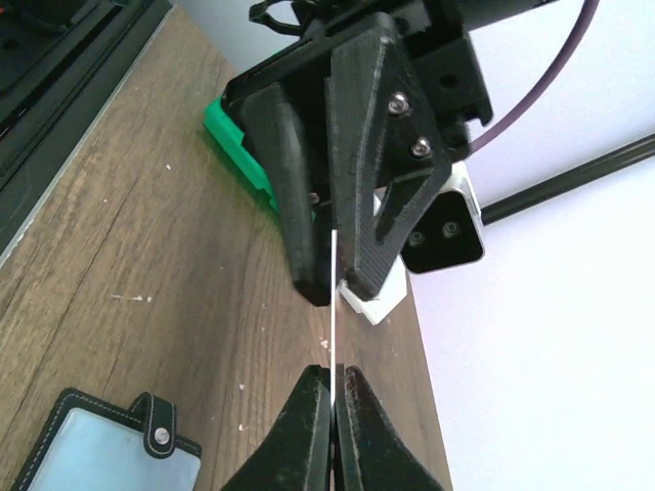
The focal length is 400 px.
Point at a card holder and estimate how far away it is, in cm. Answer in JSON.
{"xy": [94, 445], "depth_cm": 21.7}
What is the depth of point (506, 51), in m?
0.633
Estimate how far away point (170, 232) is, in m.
0.343
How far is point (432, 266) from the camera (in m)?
0.212
